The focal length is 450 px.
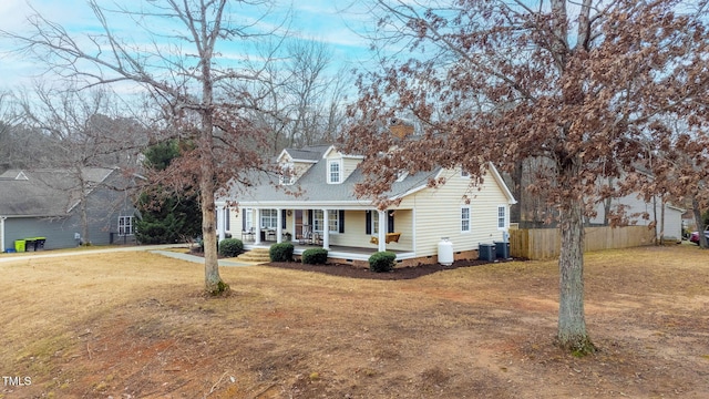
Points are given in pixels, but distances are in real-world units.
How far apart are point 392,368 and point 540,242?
17030 mm

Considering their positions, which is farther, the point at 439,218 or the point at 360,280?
the point at 439,218

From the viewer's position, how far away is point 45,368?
287 inches

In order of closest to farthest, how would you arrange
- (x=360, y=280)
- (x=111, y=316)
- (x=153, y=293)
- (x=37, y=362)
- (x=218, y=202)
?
1. (x=37, y=362)
2. (x=111, y=316)
3. (x=153, y=293)
4. (x=360, y=280)
5. (x=218, y=202)

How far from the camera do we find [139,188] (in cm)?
1038

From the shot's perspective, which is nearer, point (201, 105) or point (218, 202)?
point (201, 105)

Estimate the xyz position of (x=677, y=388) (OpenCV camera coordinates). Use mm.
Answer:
(3744, 2190, 5219)

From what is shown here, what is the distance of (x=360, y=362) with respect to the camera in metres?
6.18

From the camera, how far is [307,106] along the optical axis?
34.4 metres

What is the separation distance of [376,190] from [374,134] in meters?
0.85

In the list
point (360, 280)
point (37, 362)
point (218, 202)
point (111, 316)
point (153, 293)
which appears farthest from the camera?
point (218, 202)

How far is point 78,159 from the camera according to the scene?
25.8 meters

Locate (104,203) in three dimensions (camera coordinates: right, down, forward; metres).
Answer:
(-15.67, 0.24, 28.23)

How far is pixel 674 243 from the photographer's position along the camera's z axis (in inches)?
1109

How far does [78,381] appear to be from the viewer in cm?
665

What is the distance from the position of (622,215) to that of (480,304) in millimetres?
6091

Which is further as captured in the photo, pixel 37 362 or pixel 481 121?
pixel 37 362

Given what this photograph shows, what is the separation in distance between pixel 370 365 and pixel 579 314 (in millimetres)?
3027

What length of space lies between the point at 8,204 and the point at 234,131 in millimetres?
23668

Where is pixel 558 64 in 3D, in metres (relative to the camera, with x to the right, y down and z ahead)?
(2.80, -1.84, 6.16)

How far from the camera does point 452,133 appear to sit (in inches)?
231

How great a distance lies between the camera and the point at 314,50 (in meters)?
33.0

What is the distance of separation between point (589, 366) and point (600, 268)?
1300 centimetres
